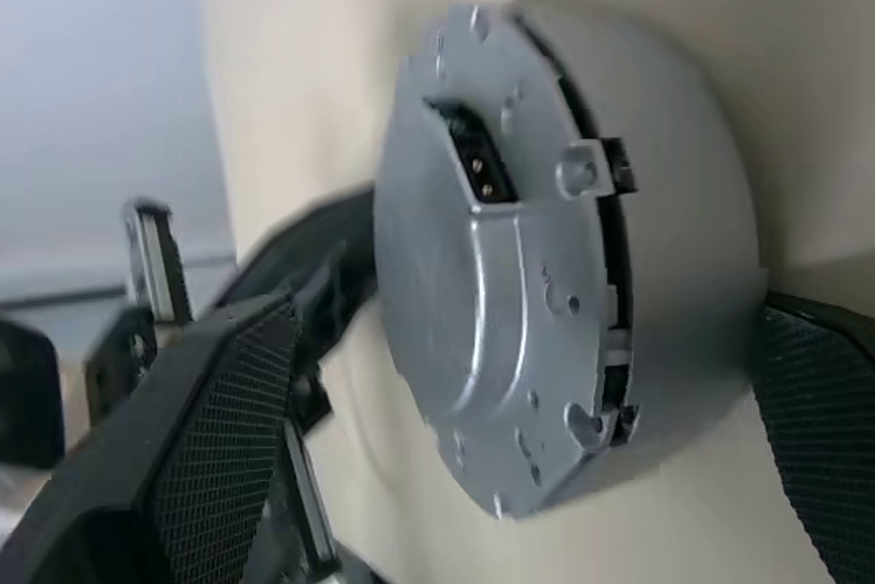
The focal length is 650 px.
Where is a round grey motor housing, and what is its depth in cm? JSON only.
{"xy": [571, 275], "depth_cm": 8.3}
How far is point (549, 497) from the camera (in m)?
0.10
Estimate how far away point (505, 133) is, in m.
0.10
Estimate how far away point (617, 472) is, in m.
0.10
